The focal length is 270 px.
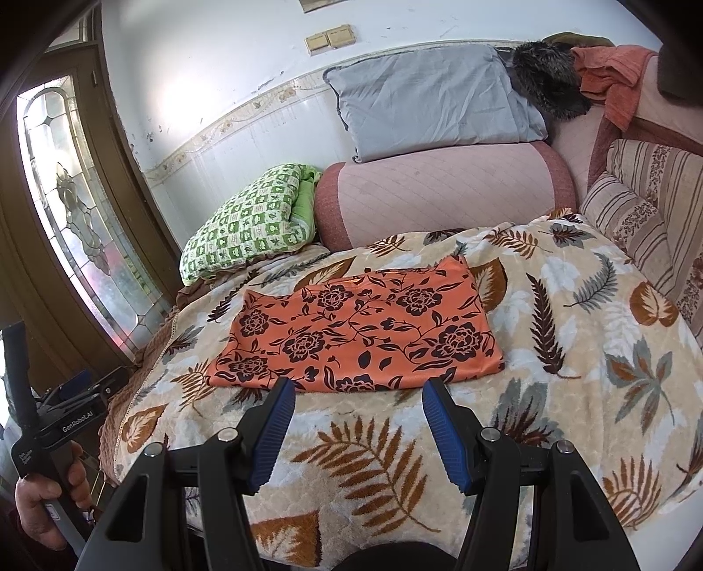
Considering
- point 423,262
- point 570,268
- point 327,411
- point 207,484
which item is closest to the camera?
point 207,484

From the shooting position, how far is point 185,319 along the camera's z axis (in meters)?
0.67

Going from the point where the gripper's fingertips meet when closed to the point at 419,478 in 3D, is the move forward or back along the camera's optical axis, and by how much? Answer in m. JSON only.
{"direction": "forward", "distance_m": 0.113}

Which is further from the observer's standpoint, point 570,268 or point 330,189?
point 330,189

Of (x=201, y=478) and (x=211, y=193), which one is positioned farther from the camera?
(x=211, y=193)

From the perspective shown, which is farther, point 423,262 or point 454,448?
point 423,262

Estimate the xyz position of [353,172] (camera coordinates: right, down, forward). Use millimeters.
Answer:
(-9, -410, 739)

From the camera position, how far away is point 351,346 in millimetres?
402

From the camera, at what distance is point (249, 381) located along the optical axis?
1.288 feet

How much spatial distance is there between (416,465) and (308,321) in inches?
12.58

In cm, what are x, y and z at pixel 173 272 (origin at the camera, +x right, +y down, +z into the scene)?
(-91.8, -18.4, 112.0)

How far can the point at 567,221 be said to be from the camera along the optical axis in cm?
54.3

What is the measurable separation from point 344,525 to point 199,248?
2.817 ft

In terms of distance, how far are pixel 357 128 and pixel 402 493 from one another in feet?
2.92

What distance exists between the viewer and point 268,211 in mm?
706

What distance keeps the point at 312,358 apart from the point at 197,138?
45.00 inches

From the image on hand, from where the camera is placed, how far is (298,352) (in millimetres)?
426

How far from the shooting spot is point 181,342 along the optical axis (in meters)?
0.61

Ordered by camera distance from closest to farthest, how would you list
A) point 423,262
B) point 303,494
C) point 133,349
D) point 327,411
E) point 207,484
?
1. point 207,484
2. point 303,494
3. point 327,411
4. point 423,262
5. point 133,349

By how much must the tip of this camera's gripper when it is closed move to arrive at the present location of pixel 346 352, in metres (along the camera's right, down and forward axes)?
(-0.016, 0.027, 0.263)

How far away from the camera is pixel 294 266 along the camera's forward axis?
0.72m

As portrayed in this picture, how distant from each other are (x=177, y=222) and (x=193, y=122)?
20.82 inches

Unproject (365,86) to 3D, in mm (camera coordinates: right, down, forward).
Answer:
(28, -687, 623)

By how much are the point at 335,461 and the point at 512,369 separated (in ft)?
0.81

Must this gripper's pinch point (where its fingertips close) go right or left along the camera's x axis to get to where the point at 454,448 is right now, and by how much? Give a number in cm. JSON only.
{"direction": "right", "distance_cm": 3.1}

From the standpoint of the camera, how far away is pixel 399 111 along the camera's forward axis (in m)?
0.64

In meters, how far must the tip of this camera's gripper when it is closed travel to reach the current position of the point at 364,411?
0.23
